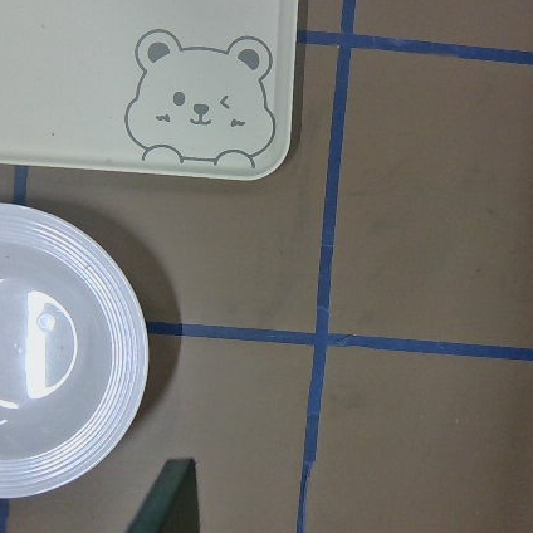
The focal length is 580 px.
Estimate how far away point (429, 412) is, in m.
0.49
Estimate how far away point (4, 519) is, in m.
0.47
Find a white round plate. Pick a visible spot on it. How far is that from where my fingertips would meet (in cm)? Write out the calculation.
Where the fingertips would meet: at (371, 468), depth ≈ 16.0 cm
White round plate: at (37, 332), depth ≈ 46.0 cm
Forward = object depth − fingertip depth = 46.0 − 16.0 = 30.0 cm
Right of the fingertips ≈ -24.1 cm
Down from the fingertips ≈ 0.1 cm
Total distance = √(forward² + right² + down²) = √(30.0² + (-24.1)² + 0.1²) = 38.5 cm
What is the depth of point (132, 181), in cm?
46.1
